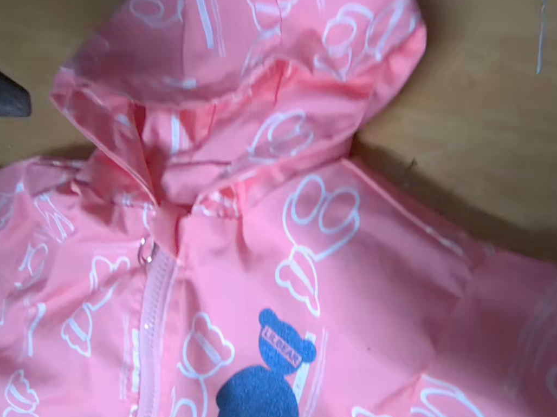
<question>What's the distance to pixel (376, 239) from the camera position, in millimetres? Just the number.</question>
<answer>168</answer>
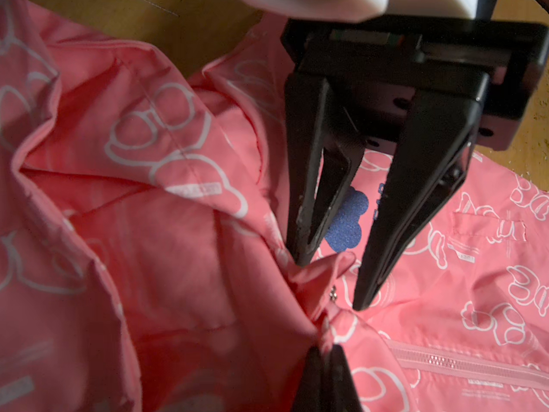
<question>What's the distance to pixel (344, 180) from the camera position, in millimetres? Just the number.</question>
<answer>143</answer>
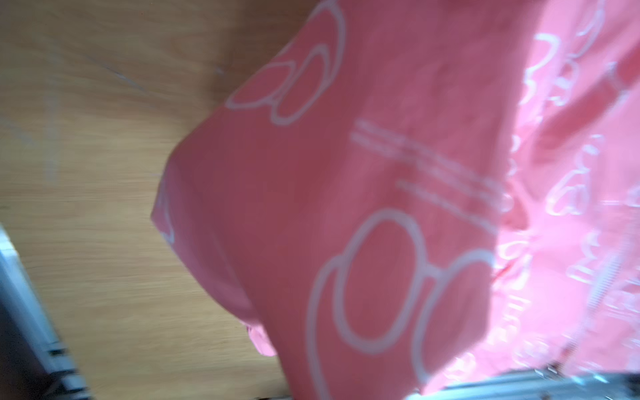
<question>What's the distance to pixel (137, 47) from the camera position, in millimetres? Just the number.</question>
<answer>139</answer>
